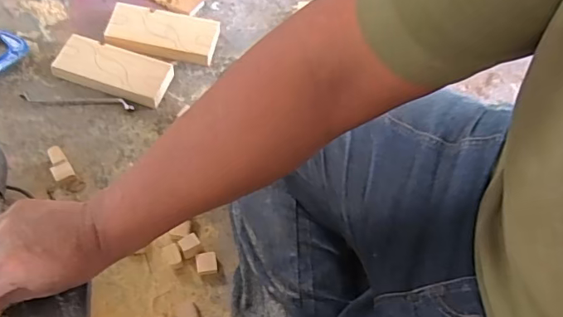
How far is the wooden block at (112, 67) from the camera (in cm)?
75.6
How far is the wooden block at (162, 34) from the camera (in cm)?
78.5
